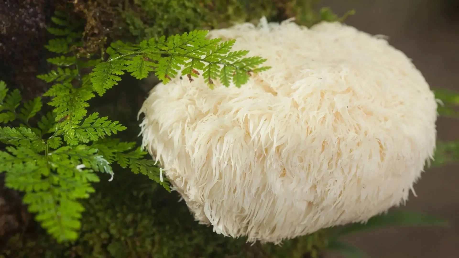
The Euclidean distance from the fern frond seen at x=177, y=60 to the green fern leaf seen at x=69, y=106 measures sixty-seven millimetres.
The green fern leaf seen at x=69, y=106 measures twenty-three millimetres across.
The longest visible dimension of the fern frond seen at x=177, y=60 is ninety-seven millimetres.
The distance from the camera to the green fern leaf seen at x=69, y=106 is one hundred eighty-two millimetres.
